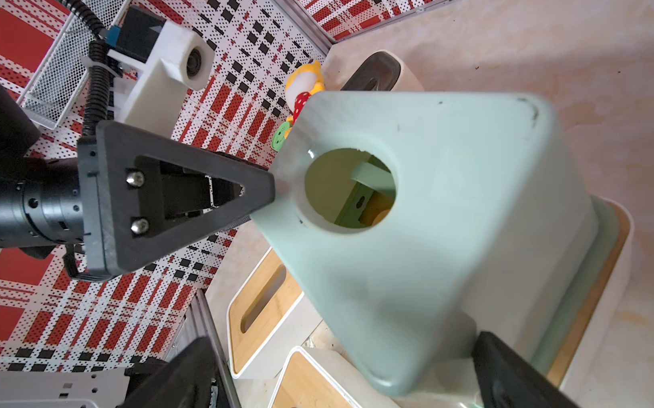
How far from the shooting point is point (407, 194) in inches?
4.18

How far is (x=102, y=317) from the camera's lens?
25.14 inches

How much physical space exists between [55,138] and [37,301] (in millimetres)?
312

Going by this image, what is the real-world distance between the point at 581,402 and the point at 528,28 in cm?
36.4

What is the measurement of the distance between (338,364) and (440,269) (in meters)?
0.256

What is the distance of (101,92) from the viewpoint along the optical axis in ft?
0.567

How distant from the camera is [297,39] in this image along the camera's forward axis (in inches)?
29.07

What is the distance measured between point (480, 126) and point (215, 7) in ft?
2.384

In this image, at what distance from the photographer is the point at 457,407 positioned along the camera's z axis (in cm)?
22.8

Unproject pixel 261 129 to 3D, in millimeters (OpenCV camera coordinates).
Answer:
(-178, -191, 742)

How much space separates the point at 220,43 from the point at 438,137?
696 millimetres

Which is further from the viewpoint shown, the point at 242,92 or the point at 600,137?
the point at 242,92

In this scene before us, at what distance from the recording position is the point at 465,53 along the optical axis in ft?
1.241

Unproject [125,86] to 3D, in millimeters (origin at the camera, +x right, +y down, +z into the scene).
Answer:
(-133, -72, 182)

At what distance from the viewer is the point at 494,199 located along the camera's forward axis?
84 mm

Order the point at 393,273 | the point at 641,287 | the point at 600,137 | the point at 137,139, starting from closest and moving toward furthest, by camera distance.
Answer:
the point at 393,273 < the point at 137,139 < the point at 641,287 < the point at 600,137

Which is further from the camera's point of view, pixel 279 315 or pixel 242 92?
pixel 242 92

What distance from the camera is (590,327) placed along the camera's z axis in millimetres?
126

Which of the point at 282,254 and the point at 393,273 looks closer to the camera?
the point at 393,273

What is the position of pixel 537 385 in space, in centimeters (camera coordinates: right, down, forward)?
(5.7, 4.6, 7.1)

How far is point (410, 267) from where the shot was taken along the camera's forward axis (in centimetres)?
9.3

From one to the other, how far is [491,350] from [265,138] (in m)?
0.738

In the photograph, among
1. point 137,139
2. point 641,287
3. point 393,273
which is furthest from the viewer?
point 641,287
